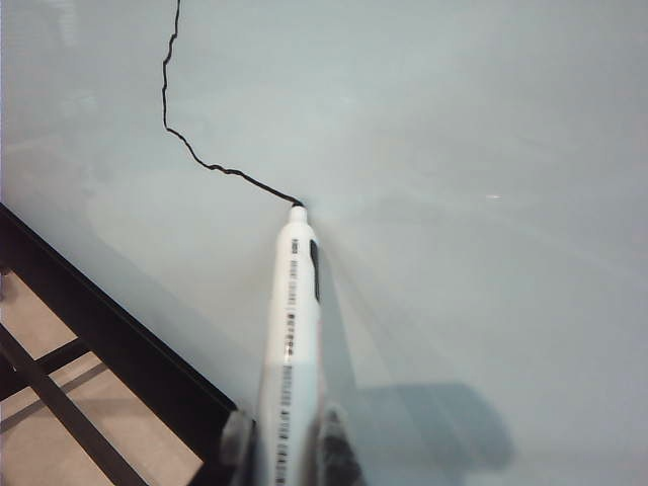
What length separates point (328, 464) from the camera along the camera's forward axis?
8.0cm

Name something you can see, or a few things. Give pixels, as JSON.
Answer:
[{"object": "pen", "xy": [292, 335]}]
